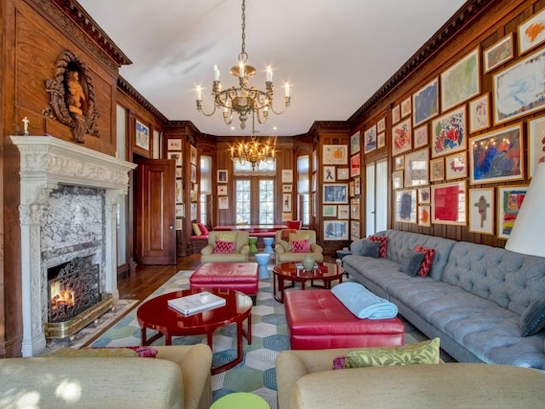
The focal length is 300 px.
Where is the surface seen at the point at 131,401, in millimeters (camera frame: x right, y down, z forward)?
(-440, 615, 917)

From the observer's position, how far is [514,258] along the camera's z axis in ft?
8.41

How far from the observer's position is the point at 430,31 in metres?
3.57

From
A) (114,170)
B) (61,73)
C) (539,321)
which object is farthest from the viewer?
(114,170)

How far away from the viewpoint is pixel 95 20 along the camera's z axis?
3277mm

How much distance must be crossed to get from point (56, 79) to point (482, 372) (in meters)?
3.87

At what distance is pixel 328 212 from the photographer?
752 cm

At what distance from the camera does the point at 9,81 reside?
240 cm

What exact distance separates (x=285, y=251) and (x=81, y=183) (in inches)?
136

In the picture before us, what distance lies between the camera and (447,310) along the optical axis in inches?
96.2

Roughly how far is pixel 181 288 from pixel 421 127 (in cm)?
435

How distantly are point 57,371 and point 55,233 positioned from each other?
2534 millimetres

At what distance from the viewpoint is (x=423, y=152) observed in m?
4.33

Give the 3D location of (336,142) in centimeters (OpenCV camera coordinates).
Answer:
(162, -157, 754)

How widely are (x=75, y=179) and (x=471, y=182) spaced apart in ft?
14.0

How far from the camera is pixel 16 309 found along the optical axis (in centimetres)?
248

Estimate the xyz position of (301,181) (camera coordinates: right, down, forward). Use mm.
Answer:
(880, -708, 9174)

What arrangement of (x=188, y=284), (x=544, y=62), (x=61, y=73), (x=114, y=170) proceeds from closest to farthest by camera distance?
(x=544, y=62) → (x=61, y=73) → (x=114, y=170) → (x=188, y=284)

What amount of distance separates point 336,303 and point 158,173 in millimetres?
5001

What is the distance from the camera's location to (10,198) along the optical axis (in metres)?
2.43

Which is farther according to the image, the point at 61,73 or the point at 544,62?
the point at 61,73

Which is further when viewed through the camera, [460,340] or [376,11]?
[376,11]

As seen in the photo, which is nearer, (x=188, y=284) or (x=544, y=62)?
(x=544, y=62)
